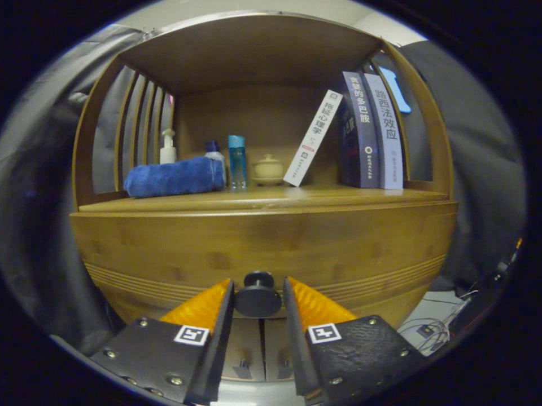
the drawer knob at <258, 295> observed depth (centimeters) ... 12.0
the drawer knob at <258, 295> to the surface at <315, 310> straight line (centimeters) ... 4.7
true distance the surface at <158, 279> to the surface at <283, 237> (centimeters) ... 14.6
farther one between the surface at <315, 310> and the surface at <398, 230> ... surface at <398, 230>
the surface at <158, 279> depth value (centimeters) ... 15.8
